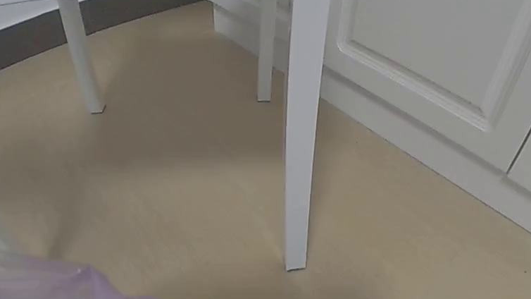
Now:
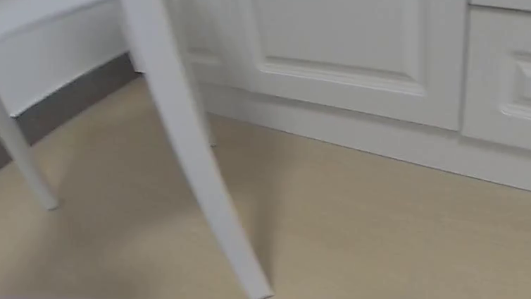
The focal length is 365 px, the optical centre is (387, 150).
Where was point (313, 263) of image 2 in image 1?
[346, 249]
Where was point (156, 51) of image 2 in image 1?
[308, 52]
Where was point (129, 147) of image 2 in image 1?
[184, 74]
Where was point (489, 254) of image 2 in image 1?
[497, 289]
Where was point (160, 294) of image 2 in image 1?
[197, 236]
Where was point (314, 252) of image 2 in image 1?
[348, 239]
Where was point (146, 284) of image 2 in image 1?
[183, 222]
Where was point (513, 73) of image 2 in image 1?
out of view
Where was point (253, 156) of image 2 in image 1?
hidden
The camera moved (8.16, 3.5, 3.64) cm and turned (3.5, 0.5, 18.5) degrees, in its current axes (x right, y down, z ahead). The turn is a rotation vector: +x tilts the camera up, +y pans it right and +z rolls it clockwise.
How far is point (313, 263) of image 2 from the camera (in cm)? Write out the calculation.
In image 1: (346, 249)
Lens distortion: small
Without the rotation = (346, 249) rotated by (-3.5, -0.5, -18.5) degrees = (380, 282)
Parallax in x = 380 - 313 = 67 px
Pixels from centre = 380 - 387 = -7 px
Depth = (focal length · move right - pixels from centre · move ahead) / parallax = (365 · 8.16 - (-7) · 3.64) / 67 = (2978.4 - (-25.48)) / 67 = 3003.88 / 67 = 44.8 cm
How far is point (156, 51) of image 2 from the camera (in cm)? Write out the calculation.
In image 1: (308, 52)
Lens distortion: too large to triangulate
Depth by eye ≈ 22.0 cm
